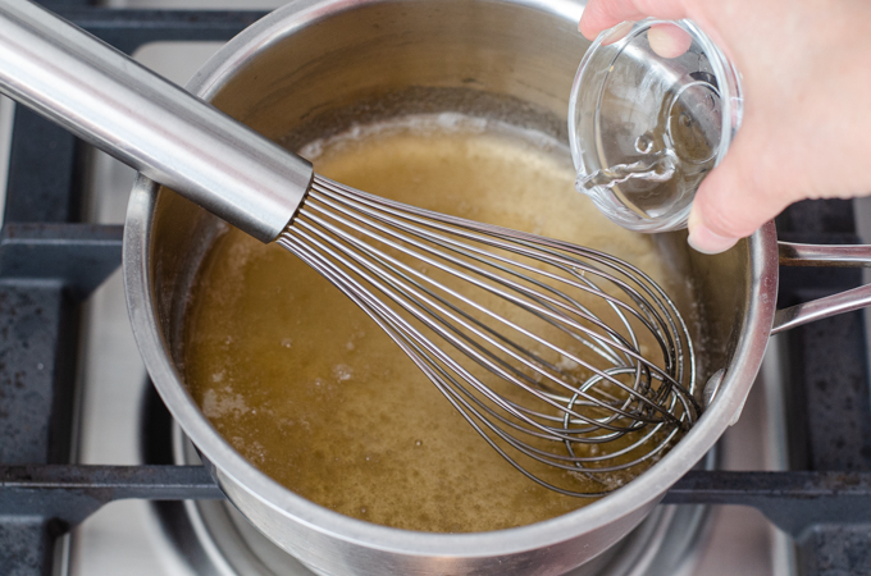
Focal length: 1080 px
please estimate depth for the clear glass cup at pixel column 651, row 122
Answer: 0.308 m
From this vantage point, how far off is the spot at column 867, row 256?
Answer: 0.279 m
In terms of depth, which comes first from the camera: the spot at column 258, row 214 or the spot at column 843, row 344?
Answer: the spot at column 258, row 214
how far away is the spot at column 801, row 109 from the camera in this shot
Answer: 0.240 m
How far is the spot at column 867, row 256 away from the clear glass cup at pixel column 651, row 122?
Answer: 0.070 m
